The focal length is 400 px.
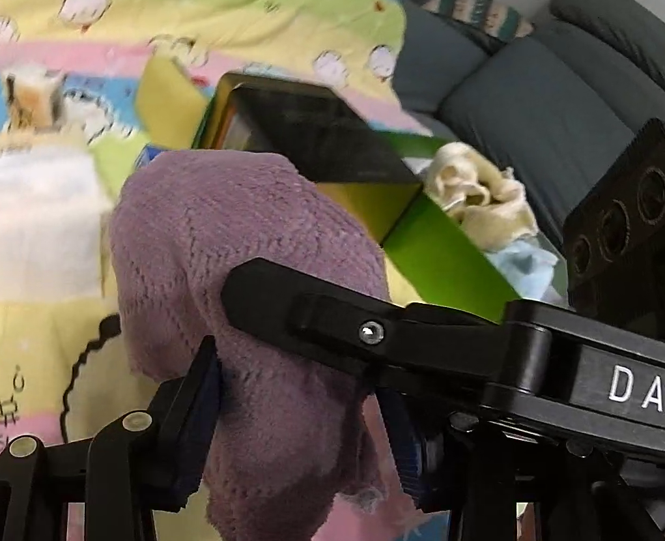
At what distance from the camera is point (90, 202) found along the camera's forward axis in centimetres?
18.9

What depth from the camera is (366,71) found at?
0.70 m

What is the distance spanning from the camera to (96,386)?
0.18m

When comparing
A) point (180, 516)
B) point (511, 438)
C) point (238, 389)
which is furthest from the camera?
point (180, 516)

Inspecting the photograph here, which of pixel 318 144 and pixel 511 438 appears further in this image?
pixel 318 144

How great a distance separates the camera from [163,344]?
0.13 m

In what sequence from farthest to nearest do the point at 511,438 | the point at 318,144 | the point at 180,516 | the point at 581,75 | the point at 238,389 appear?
1. the point at 581,75
2. the point at 318,144
3. the point at 180,516
4. the point at 238,389
5. the point at 511,438

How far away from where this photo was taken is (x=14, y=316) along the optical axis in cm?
17.2

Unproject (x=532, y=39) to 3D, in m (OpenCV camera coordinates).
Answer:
(0.544, -0.593, 0.838)

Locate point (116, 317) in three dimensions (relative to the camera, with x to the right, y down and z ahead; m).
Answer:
(-0.124, 0.029, 0.208)

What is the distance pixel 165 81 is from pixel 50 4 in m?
0.29

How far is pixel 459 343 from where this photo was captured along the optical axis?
0.07 metres

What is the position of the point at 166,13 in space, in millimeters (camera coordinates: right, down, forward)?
(-234, -368, 455)

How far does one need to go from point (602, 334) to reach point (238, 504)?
0.337 ft

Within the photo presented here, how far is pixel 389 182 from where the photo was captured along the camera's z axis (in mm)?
275

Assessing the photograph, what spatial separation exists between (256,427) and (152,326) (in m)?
0.05

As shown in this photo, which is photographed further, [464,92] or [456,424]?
[464,92]

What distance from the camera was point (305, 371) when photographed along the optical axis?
0.10 m

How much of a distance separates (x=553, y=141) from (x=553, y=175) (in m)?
0.08

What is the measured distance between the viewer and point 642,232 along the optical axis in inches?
4.02

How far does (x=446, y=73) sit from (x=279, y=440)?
3.242ft

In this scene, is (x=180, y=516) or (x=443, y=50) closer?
(x=180, y=516)

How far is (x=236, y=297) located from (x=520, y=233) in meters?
0.32
